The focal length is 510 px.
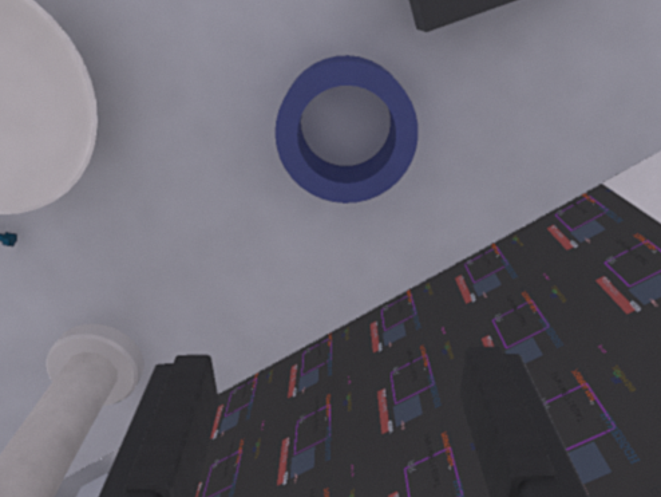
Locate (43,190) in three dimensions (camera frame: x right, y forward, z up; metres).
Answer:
(-0.234, 0.420, 0.047)

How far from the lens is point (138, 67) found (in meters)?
0.410

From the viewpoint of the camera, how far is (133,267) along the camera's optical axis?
19.35 inches

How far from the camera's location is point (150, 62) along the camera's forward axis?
1.338 ft

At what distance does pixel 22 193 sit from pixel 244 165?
18.1 centimetres

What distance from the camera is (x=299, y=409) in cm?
105.1

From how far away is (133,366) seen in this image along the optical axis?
1.705ft

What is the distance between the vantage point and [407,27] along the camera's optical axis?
0.393 metres

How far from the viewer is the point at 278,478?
92.4cm

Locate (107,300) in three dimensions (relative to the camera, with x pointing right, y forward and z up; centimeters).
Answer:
(-21.8, 50.8, -5.1)

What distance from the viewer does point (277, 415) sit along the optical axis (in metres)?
1.077

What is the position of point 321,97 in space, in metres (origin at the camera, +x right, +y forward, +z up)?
(-0.007, 0.418, 0.127)

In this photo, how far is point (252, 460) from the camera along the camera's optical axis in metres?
1.011

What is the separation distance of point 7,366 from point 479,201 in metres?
0.507
